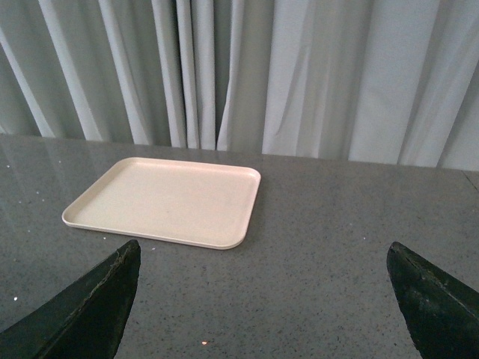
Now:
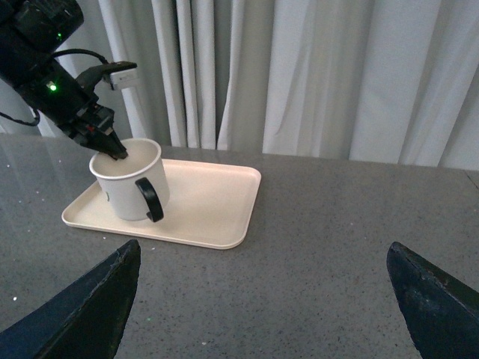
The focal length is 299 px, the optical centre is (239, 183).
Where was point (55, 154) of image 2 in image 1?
[55, 154]
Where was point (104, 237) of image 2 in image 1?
[104, 237]
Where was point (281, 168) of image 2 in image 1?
[281, 169]
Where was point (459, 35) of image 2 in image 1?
[457, 36]
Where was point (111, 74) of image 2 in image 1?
moved
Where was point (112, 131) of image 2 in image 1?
moved
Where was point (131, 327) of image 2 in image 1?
[131, 327]
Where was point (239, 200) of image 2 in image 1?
[239, 200]
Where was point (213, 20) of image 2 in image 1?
[213, 21]
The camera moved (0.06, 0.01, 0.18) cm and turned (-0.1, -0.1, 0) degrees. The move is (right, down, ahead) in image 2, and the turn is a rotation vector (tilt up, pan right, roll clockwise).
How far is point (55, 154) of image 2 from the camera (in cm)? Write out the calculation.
Match in image 1: (55, 154)
Lens distortion: small
Without the rotation = (55, 154) rotated by (0.1, 0.1, 0) degrees = (56, 154)
Shift in x = 56 - 55 = 1 px, too small to triangulate
Depth by eye ≈ 70.3 cm
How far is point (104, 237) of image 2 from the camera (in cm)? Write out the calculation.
Match in image 1: (104, 237)
Lens distortion: small
Without the rotation = (104, 237) rotated by (0.1, 0.1, 0) degrees = (105, 236)
Shift in x = 105 - 104 = 1 px, too small to triangulate
Depth by eye ≈ 45.6 cm
